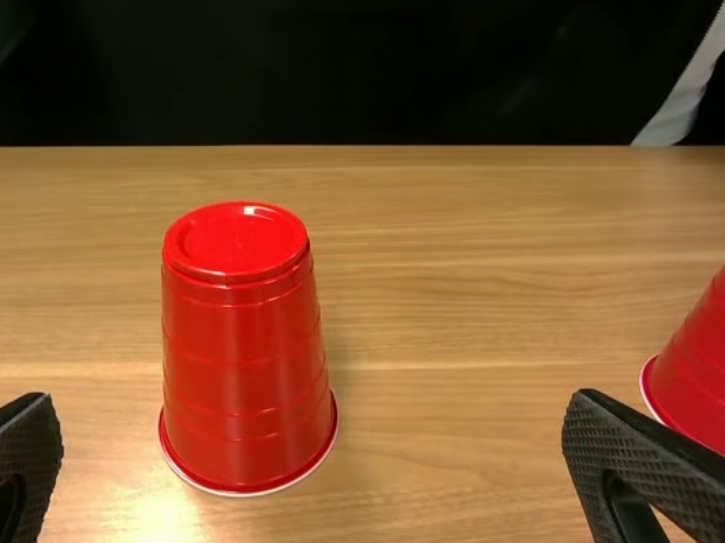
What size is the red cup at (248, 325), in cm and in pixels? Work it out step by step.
Actual size ≈ 13.5 cm
Endpoints: (248, 202), (248, 494)
Size in the image = 494 - 202 = 292 px
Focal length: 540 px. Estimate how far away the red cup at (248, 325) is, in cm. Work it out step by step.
Distance = focal length * actual size / size in the image = 540 * 13.5 / 292 = 25.0 cm
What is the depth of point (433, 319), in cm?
35.5
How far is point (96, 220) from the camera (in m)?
0.465
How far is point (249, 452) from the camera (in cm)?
23.6
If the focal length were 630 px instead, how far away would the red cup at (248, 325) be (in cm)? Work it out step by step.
Distance = focal length * actual size / size in the image = 630 * 13.5 / 292 = 29.1 cm
